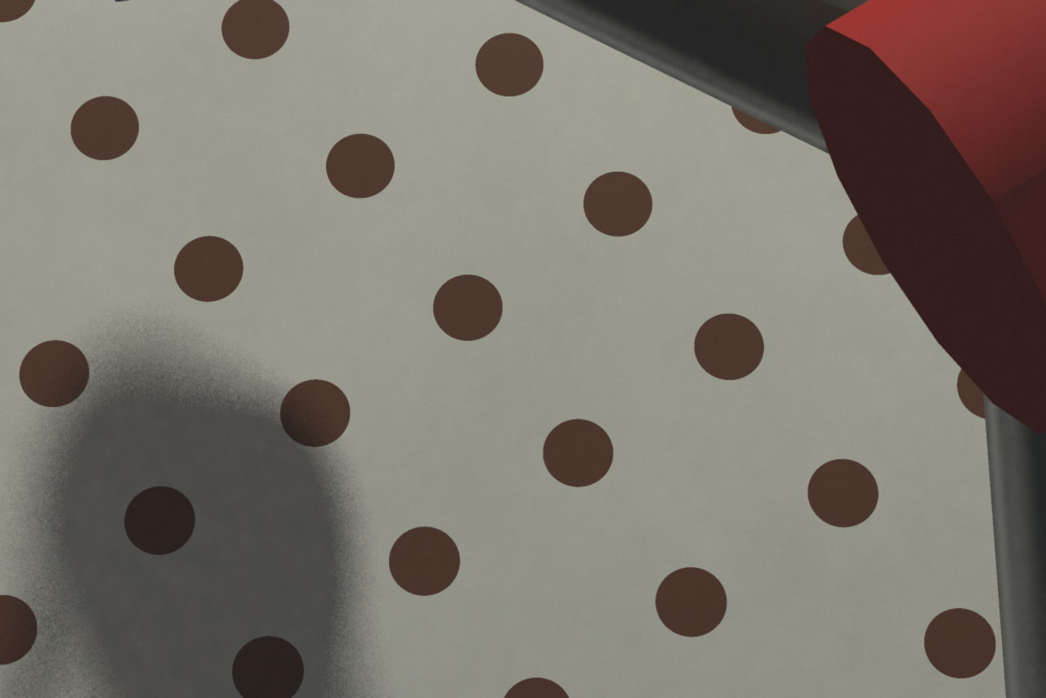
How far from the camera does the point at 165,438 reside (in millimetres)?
1052

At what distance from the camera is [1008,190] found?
1.366ft

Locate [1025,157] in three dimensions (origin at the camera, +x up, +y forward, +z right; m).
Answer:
(0.022, 0.417, 0.059)

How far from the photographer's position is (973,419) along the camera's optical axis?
3.453 feet

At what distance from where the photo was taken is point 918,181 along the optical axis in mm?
439

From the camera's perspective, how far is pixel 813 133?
19.29 inches

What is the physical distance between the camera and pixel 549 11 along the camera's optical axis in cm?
55.8

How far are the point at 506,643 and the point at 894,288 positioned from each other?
6.22 inches

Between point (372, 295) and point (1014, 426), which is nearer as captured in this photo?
point (1014, 426)

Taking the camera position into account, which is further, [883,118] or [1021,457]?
[1021,457]

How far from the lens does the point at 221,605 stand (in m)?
1.037

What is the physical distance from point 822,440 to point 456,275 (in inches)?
4.70

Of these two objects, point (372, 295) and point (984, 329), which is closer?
point (984, 329)

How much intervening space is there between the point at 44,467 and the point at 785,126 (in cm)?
58.1

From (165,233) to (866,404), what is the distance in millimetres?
215

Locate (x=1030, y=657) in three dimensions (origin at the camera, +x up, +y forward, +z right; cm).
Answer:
(-4.8, 55.9, 7.9)

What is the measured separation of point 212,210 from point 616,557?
16.1cm

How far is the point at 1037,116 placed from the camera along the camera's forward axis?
419mm

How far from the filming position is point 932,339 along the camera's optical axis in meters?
1.060

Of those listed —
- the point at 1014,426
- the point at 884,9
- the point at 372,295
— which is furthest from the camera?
the point at 372,295

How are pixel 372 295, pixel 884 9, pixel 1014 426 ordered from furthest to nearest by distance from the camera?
1. pixel 372 295
2. pixel 1014 426
3. pixel 884 9

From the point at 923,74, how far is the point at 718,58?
0.266 ft

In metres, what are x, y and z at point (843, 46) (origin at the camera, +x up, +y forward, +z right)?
(0.037, 0.437, 0.039)
